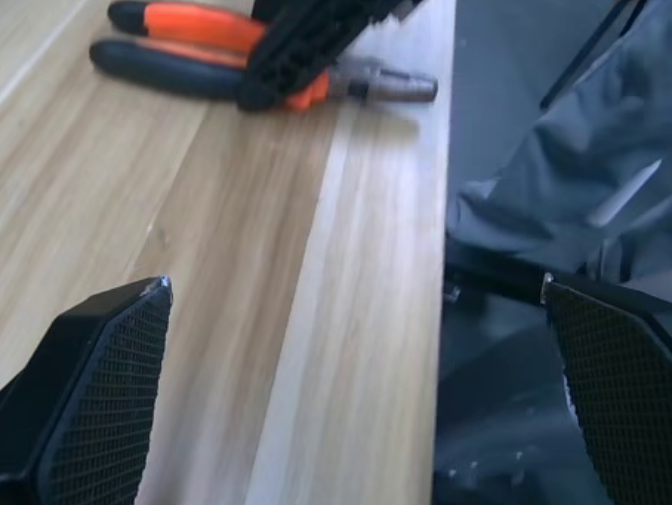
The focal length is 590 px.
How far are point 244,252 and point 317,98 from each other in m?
0.092

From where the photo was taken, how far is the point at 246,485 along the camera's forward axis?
0.167 meters

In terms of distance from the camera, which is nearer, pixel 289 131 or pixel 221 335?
pixel 221 335

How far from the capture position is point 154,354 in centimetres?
9.7

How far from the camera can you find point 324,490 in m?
0.171

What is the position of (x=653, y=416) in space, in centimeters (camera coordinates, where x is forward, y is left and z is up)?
(7.4, -4.0, -2.1)

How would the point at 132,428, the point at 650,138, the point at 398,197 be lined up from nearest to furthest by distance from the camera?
the point at 132,428, the point at 398,197, the point at 650,138

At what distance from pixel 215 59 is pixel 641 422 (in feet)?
0.767

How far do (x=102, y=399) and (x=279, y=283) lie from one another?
0.460 ft

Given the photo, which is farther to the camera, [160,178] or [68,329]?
[160,178]

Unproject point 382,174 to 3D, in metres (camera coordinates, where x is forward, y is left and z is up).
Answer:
(0.257, -0.020, 0.034)

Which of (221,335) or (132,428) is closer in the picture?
(132,428)

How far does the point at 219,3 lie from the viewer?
0.308 meters

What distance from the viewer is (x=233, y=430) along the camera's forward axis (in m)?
0.175

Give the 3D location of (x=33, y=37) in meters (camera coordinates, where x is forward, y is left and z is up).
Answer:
(0.259, 0.139, 0.099)

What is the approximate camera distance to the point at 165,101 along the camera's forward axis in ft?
0.827

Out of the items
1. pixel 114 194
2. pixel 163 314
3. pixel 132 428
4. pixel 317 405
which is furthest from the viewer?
pixel 114 194

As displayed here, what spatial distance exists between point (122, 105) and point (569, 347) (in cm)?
21.1

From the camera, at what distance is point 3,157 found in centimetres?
21.5

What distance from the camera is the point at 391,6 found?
22.3cm

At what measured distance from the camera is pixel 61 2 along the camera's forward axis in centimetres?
27.9

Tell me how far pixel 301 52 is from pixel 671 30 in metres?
0.654

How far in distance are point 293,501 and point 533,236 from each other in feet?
2.950
